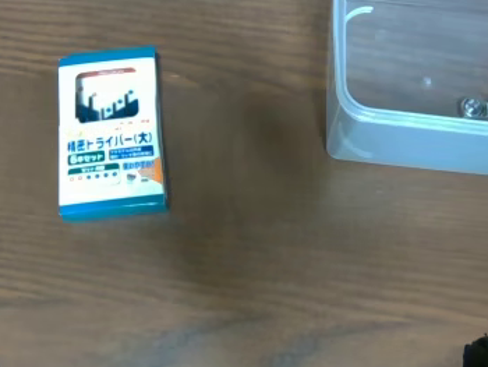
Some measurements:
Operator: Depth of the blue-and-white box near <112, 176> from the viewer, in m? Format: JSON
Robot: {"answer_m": 0.331}
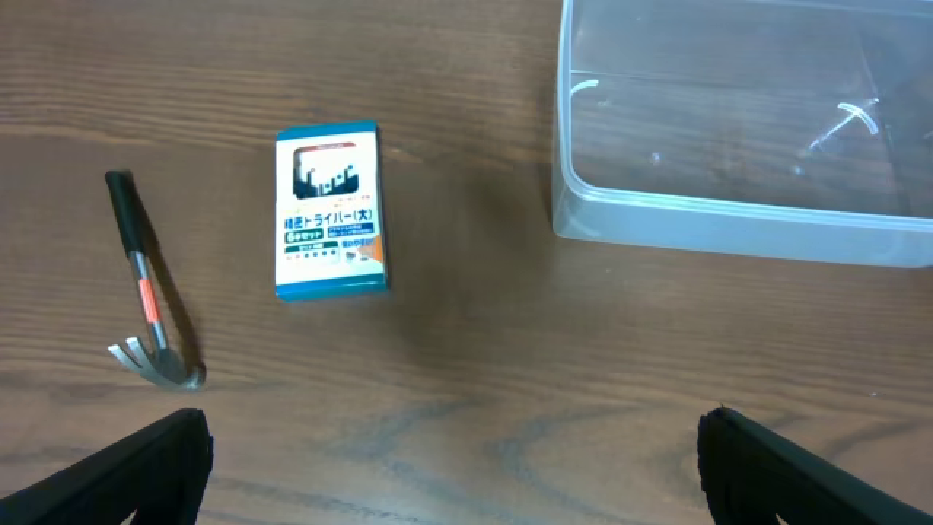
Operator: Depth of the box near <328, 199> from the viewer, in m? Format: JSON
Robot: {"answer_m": 0.348}
